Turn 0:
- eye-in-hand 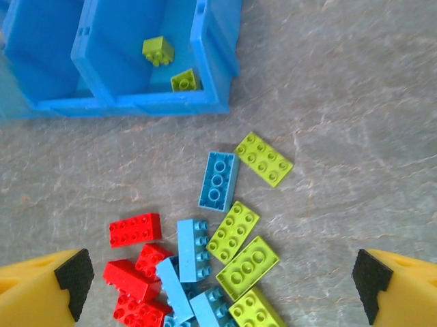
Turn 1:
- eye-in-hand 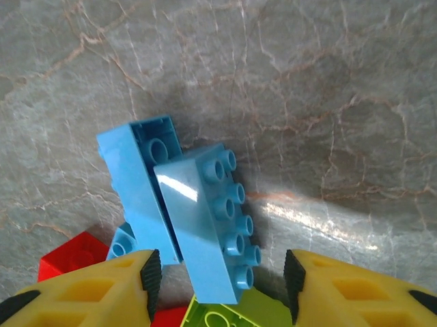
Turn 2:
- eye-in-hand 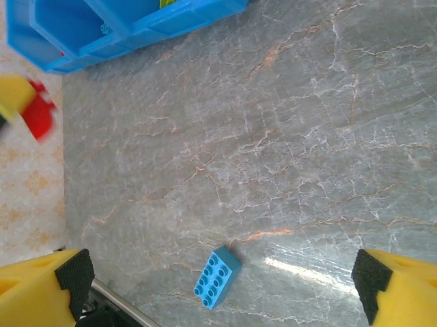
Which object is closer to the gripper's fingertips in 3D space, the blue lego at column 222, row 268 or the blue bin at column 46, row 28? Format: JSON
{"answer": "blue lego"}
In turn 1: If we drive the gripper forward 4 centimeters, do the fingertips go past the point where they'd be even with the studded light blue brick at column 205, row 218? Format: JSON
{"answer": true}
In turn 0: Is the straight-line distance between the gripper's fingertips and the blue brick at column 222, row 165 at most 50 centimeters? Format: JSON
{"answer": true}
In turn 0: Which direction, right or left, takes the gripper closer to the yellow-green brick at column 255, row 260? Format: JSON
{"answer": "right"}
